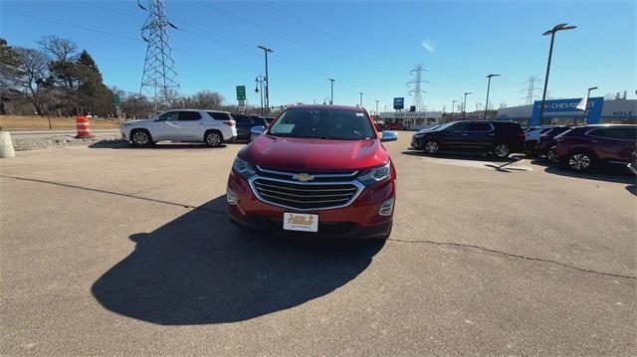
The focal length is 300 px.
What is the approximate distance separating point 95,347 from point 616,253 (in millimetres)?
5447

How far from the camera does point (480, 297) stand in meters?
2.72

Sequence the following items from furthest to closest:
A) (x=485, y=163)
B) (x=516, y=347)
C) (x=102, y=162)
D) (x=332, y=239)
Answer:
(x=485, y=163) → (x=102, y=162) → (x=332, y=239) → (x=516, y=347)

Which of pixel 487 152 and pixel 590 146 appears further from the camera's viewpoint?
pixel 487 152

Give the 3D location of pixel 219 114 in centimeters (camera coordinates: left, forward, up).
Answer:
(492, 1513, 317)

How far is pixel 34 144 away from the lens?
13617 mm

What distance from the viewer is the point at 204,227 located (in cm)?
419

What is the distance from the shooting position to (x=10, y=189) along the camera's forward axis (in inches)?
235

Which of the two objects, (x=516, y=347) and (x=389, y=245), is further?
(x=389, y=245)

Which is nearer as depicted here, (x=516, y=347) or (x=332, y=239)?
(x=516, y=347)

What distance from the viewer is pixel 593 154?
973 cm

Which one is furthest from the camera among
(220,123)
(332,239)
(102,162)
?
(220,123)

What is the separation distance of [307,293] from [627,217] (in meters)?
5.97

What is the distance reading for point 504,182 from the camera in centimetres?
798

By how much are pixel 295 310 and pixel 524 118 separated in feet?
229

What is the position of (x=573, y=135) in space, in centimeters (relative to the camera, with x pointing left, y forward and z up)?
(-847, 1010, 142)

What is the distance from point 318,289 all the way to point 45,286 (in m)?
2.43

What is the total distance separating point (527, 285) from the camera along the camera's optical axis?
2.94 meters

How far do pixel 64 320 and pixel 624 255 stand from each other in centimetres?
580

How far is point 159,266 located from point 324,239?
1715 mm

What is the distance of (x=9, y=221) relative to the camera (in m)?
4.27

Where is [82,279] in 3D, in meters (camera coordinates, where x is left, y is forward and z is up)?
(2.19, 2.82, -0.94)

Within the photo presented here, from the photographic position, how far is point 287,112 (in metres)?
5.08
